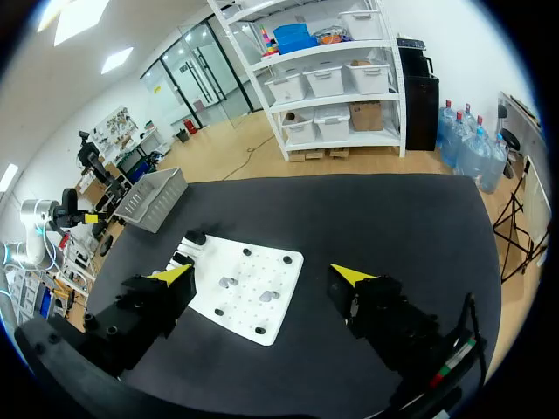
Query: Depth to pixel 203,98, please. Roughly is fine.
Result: 3.5 m
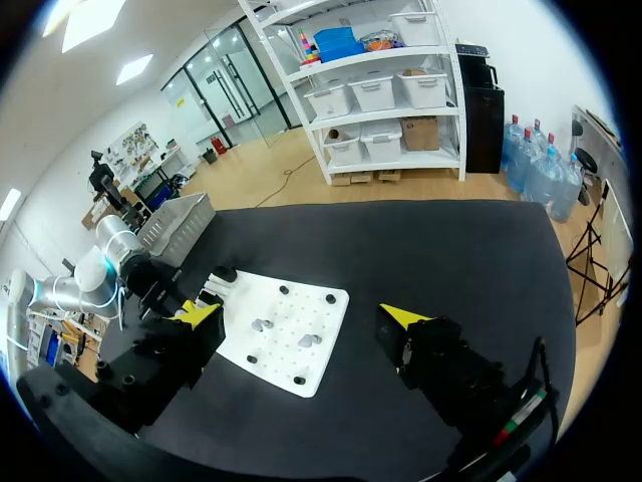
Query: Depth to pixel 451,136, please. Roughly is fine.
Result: 1.4 m
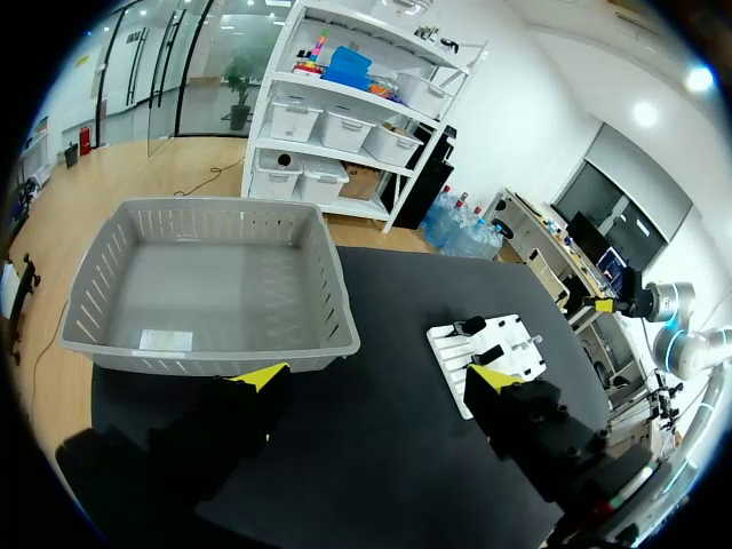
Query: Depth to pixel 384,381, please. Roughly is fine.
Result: 0.3 m
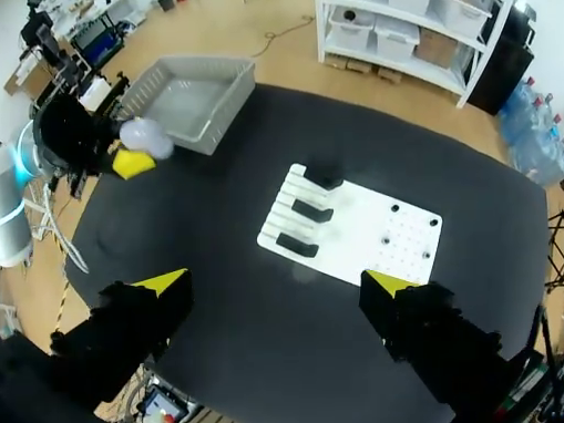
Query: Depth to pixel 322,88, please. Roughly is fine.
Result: 1.4 m
